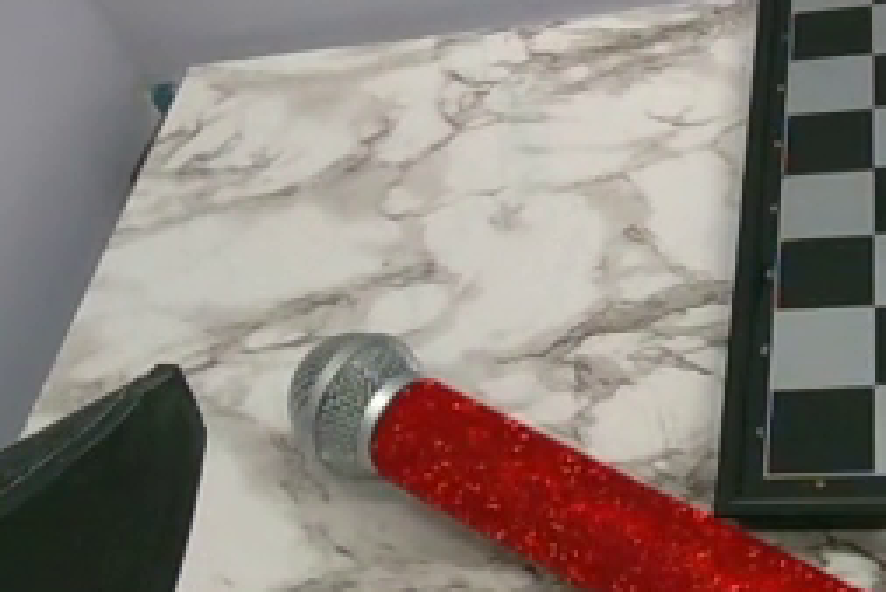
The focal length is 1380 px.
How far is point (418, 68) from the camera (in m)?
0.681
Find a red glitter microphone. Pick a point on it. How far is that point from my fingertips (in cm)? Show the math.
Where the fingertips would meet: at (581, 414), depth: about 14.9 cm
Red glitter microphone: at (695, 576), depth: about 40.9 cm
Forward = object depth - fingertip depth = 40.9 - 14.9 = 26.0 cm
Right of the fingertips: about 2.3 cm
Down from the fingertips: about 8.1 cm
Total distance = sqrt(forward^2 + right^2 + down^2) = sqrt(26.0^2 + 2.3^2 + 8.1^2) = 27.3 cm
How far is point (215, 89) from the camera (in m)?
0.704
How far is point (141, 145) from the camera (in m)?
0.740
